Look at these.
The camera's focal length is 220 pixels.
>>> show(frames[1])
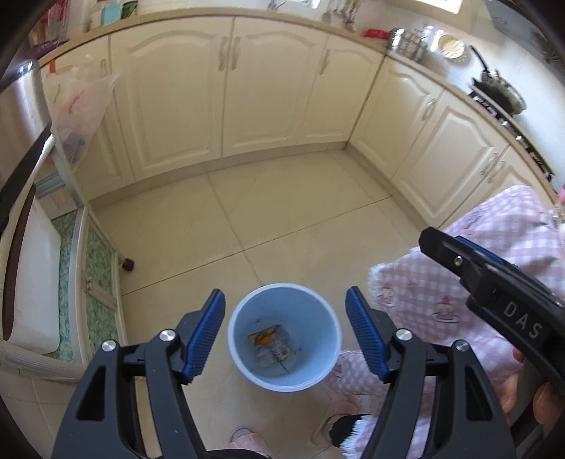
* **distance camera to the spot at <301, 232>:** 0.93 meters
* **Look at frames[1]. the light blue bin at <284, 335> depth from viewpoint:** 0.64 meters
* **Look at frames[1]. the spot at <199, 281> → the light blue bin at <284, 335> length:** 0.35 meters
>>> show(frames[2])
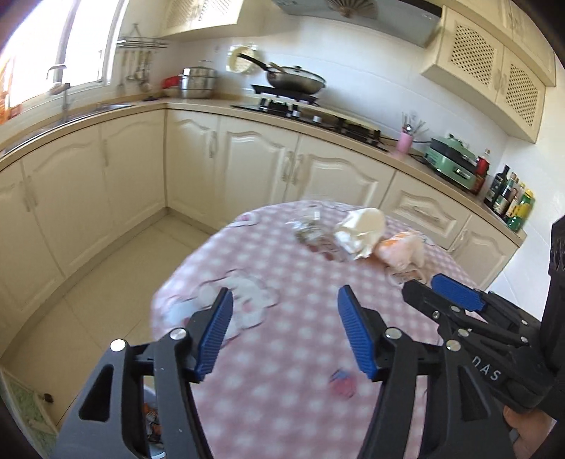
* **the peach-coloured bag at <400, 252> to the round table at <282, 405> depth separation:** 0.15 meters
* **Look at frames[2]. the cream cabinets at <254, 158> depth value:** 0.95 meters
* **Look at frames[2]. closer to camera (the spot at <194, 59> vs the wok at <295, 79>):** The wok at <295, 79>
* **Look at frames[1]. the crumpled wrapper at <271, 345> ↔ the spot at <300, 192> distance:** 0.73 meters
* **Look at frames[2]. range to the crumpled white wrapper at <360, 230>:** 0.31 meters
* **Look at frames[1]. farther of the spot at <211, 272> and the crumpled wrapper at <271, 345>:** The spot at <211, 272>
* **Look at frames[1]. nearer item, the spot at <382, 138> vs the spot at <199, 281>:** The spot at <199, 281>
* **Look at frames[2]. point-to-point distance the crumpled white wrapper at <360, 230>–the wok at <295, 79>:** 0.96 meters
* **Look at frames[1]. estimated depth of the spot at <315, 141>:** 1.22 meters
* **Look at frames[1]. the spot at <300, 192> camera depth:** 1.07 meters
